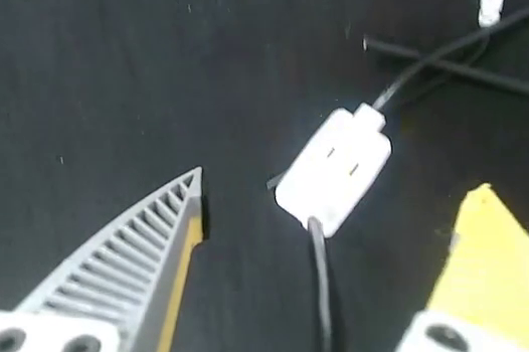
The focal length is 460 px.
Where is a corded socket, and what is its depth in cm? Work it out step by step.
Position in the image: (347, 157)
Edge pixels: (297, 219), (378, 112)
Apparent size = sqrt((378 - 297)^2 + (219 - 112)^2) = 134 px
Actual size ≈ 5.9 cm
Depth = focal length * actual size / apparent size = 460 * 5.9 / 134 = 20.3 cm
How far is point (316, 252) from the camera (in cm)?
21.1
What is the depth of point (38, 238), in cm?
23.0
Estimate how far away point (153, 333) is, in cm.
8.3
